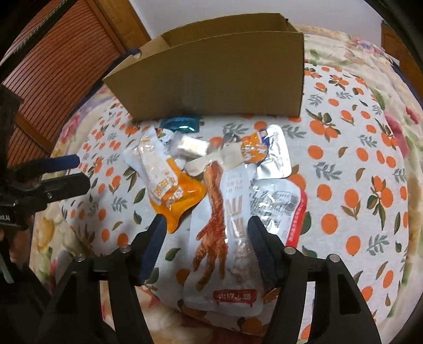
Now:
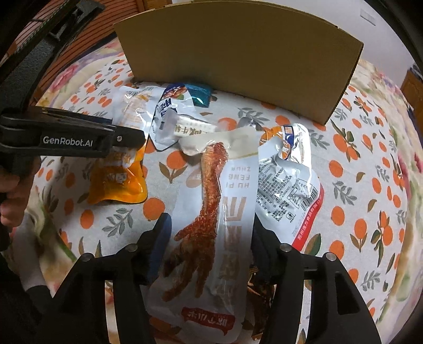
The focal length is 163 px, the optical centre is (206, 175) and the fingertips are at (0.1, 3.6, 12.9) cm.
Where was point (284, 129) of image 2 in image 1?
[260, 133]
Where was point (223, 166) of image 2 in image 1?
[220, 178]
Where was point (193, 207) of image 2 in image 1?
[206, 212]
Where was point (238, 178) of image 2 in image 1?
[233, 183]
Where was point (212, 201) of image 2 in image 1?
[218, 204]
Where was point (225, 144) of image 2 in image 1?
[219, 161]
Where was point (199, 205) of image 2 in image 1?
[209, 210]
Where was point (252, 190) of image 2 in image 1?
[245, 189]
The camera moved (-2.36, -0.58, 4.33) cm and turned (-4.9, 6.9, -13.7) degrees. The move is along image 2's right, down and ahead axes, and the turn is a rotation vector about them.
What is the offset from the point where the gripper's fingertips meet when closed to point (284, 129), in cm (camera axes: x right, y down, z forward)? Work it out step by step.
Match in image 1: (260, 133)
Lens distortion: too large to triangulate
Estimated depth ≈ 14.6 cm
Right of the camera ≈ 7.8 cm
Down from the camera ≈ -4.7 cm
Offset = (right, down, depth) - fingertips = (7.8, -4.7, 14.6) - (0.1, 3.6, 12.9) = (7.7, -8.3, 1.7) cm
Between the fingers? no
